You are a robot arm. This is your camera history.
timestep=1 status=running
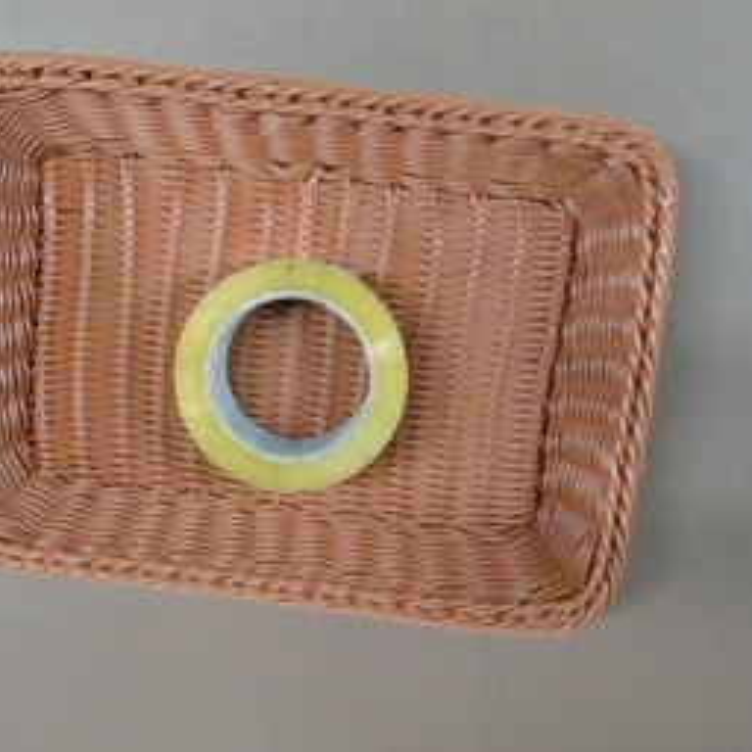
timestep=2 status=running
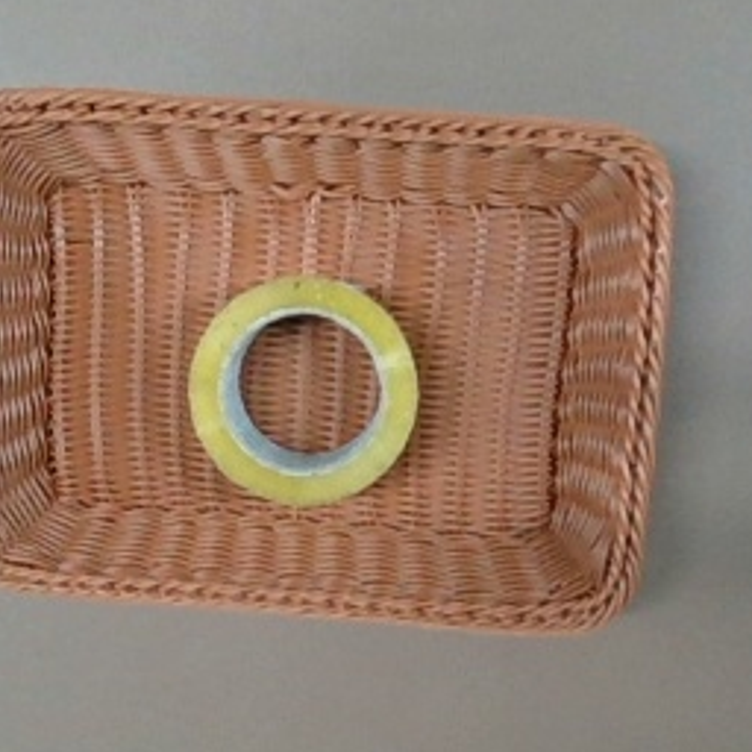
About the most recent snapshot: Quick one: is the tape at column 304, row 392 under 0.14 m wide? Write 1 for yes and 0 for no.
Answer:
1
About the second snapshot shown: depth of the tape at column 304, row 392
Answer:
0.61 m
